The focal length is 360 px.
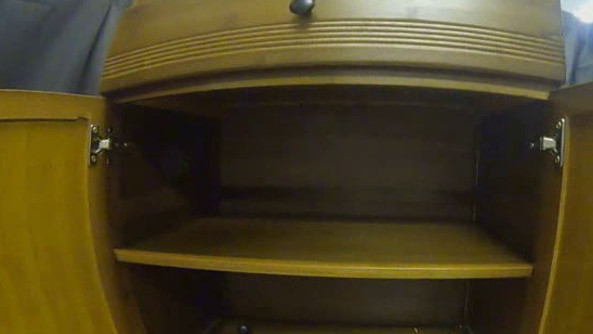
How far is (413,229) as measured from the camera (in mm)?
453

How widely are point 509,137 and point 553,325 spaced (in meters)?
0.264

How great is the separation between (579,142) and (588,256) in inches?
4.17

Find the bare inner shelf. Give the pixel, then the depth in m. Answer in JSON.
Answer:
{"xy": [324, 247], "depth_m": 0.377}

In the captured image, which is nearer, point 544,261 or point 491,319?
point 544,261

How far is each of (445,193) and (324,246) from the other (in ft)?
0.848

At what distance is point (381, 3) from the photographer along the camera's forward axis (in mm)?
282

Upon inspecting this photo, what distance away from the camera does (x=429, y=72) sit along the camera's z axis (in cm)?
27.6

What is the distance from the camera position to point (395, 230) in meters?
0.447

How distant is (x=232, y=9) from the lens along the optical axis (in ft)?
1.053

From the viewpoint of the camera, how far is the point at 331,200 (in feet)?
1.894

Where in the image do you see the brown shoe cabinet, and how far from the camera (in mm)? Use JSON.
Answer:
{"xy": [333, 40], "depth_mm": 292}

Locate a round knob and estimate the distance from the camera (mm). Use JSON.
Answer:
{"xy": [302, 4], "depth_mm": 291}

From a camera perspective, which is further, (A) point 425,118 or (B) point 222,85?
(A) point 425,118

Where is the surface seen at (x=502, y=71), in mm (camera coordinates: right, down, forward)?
(168, -104, 254)

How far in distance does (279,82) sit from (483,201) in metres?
0.362

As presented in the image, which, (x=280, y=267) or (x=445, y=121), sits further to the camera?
(x=445, y=121)

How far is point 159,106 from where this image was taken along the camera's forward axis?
45.6 cm

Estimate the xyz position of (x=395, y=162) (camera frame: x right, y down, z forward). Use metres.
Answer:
(0.159, -0.010, 0.545)

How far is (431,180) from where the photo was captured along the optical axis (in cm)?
52.9
